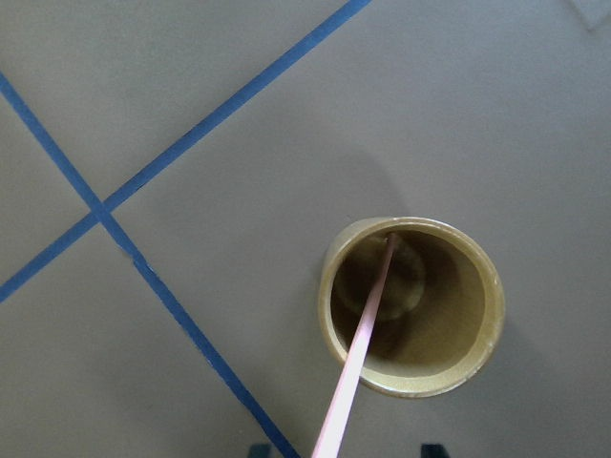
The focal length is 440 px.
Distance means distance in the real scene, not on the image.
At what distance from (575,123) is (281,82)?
0.216 meters

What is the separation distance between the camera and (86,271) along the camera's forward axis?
1.091 feet

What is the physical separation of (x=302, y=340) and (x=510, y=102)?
0.759 feet

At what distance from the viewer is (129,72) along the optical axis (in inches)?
12.97

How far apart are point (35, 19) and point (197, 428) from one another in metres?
0.332

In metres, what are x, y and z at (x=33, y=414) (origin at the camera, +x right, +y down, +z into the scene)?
(-0.208, 0.143, 0.336)

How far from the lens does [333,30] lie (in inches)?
12.78

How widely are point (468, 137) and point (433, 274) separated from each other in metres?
0.105

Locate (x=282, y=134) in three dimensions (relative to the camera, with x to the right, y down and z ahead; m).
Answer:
(-0.018, -0.069, 0.327)

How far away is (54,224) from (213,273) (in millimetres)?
126

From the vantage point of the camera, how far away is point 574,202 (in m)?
0.320

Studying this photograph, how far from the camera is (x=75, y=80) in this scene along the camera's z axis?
0.331m

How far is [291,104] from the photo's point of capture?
12.84 inches

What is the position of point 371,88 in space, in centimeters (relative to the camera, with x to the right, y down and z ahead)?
(4.8, -10.2, 32.4)

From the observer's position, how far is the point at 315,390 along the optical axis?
329mm

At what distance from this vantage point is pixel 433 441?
1.071 feet

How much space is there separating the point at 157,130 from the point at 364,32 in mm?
169

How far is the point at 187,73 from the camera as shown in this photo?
328 mm
